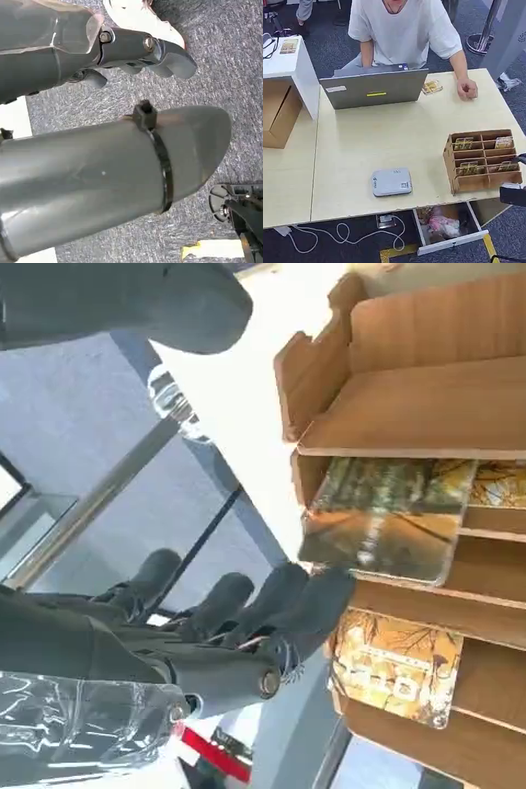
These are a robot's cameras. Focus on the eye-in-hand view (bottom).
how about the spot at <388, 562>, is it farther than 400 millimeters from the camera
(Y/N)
N

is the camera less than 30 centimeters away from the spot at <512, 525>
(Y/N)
Y

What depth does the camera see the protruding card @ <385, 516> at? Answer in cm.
16.2

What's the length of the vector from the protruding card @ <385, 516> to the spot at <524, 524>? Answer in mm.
41

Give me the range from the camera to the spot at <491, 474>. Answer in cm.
15.5

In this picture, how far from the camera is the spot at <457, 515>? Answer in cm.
15.1

